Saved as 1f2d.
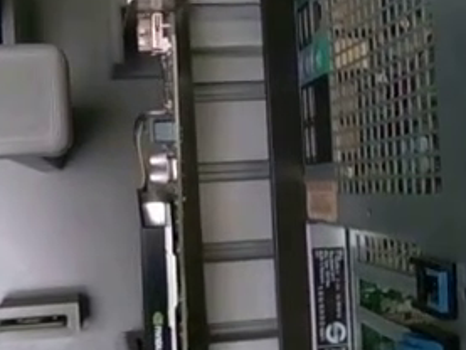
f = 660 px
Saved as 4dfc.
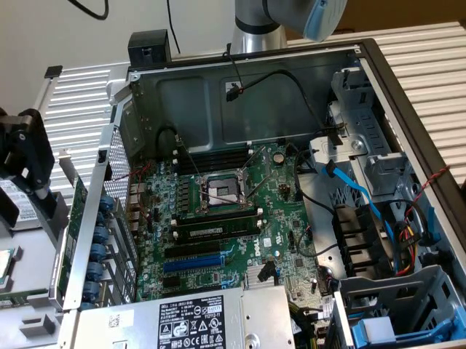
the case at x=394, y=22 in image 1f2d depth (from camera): 21 cm
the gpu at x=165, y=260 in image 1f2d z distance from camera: 23 cm
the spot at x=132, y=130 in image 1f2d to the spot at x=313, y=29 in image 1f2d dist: 10 cm
